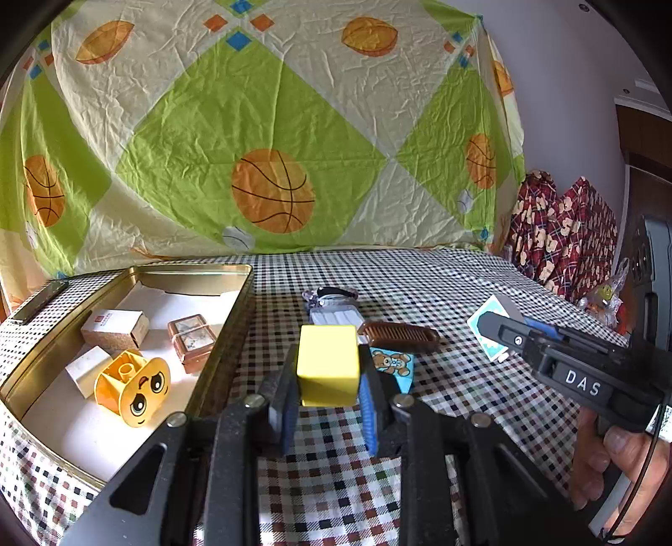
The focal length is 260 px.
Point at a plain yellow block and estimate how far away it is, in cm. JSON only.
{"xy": [328, 364], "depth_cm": 9.9}
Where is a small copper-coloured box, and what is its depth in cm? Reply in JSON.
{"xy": [191, 340], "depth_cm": 20.7}
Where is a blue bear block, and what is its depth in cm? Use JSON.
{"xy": [393, 364], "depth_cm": 19.0}
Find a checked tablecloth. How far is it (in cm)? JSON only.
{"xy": [420, 269], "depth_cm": 48.3}
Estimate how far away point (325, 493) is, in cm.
11.8
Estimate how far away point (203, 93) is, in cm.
30.6
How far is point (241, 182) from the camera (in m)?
0.405
